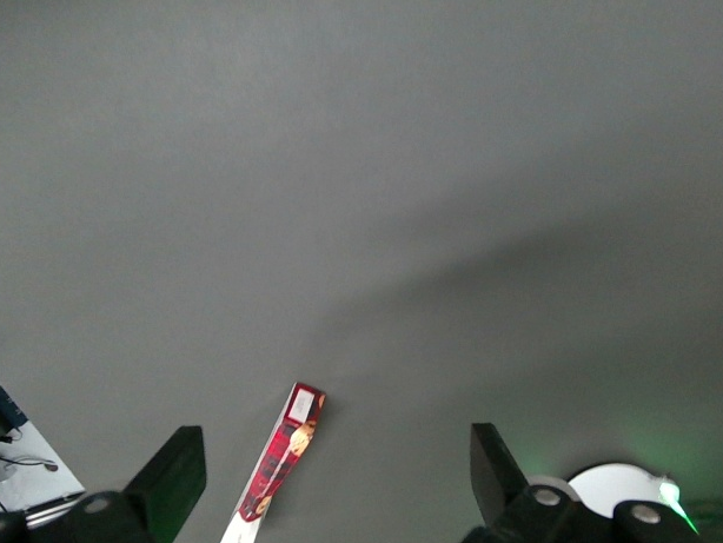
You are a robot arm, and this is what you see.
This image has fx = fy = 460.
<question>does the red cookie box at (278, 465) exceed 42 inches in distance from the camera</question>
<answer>No.</answer>
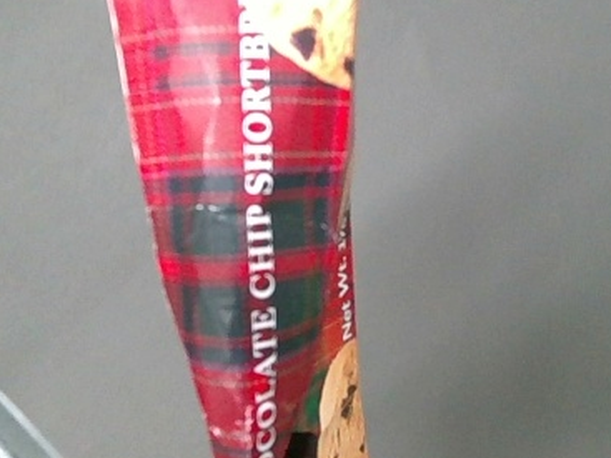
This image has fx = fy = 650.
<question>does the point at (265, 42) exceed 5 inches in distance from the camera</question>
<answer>No.</answer>
